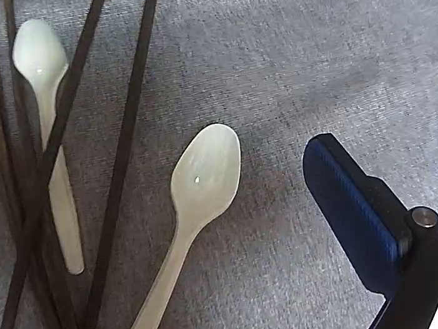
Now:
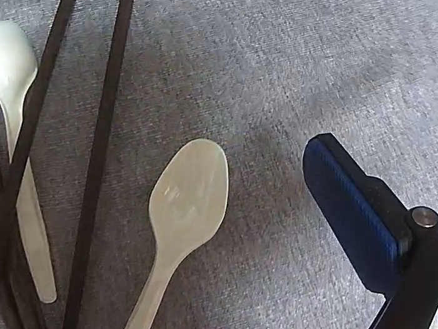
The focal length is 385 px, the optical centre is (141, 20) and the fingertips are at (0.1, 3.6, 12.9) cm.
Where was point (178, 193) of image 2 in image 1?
[197, 170]
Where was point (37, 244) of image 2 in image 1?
[67, 219]
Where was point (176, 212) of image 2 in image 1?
[195, 188]
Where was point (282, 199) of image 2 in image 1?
[284, 180]
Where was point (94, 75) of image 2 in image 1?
[119, 70]
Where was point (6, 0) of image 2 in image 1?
[38, 1]
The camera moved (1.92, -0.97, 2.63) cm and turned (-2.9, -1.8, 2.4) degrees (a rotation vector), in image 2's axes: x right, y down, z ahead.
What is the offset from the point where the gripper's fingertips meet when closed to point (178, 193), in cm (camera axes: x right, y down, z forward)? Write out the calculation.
Same point in image 1: (197, 170)
Lens distortion: noticeable, but triangulation still works here
With the camera's turn undone = (197, 170) rotated by (2.9, 1.8, -2.4) degrees = (214, 146)
Parallax in y = 146 − 193 = -47 px
Pixels from centre = 146 − 20 = 126 px
Depth = (focal length × move down − pixels from centre × move ahead) / parallax = (385 × (-0.97) − 126 × 2.63) / (-47) = (-373.45 − 331.38) / (-47) = -704.83 / (-47) = 15.0 cm
Right of the camera ≈ 1.6 cm
Down from the camera ≈ 7.2 cm
From the fingertips = (right, down, depth) − fingertips = (1.6, 7.2, 15.0) − (0.1, 3.6, 12.9) = (1.5, 3.6, 2.1) cm
If I closed now, would that point be between the fingertips? no
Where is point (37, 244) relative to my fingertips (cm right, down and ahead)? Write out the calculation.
Same point in image 1: (67, 219)
Lens distortion: too large to triangulate
Depth ≈ 14.4 cm
Right of the camera ≈ -4.5 cm
Down from the camera ≈ 9.8 cm
From the fingertips = (right, down, depth) − fingertips = (-4.5, 9.8, 14.4) − (0.1, 3.6, 12.9) = (-4.6, 6.2, 1.5) cm
If I closed now, would that point be between the fingertips? no
